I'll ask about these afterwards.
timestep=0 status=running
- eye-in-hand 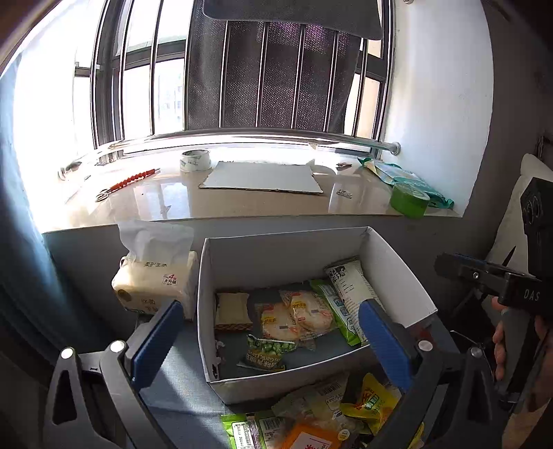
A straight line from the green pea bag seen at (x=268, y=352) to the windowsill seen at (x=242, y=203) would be 26.6 cm long.
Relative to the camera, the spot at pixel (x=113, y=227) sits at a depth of 31.2 cm.
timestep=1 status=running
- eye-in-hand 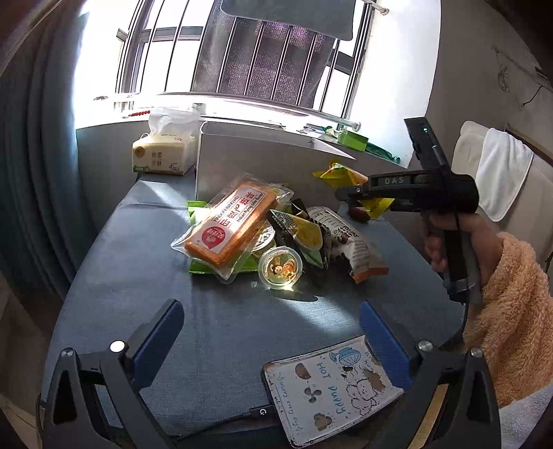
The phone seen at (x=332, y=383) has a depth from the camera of 13.3 cm.
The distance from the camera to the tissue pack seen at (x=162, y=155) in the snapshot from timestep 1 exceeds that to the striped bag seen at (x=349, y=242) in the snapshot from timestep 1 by 13.9 cm.
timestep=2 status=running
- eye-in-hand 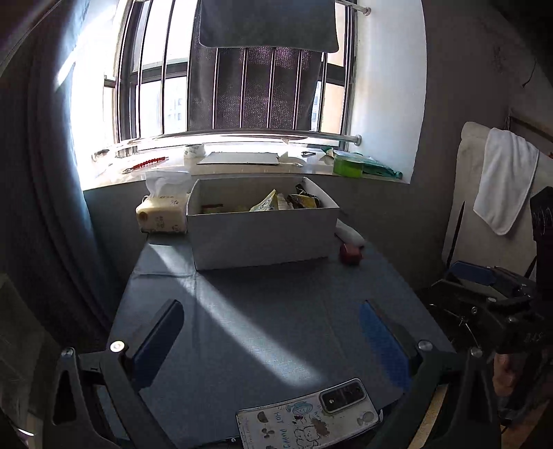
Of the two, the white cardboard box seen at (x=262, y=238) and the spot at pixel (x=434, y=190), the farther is the spot at pixel (x=434, y=190).
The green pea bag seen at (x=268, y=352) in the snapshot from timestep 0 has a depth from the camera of 24.9 cm.
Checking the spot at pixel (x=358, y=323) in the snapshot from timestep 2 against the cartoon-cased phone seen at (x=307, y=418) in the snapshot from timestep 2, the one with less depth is the cartoon-cased phone seen at (x=307, y=418) in the snapshot from timestep 2.
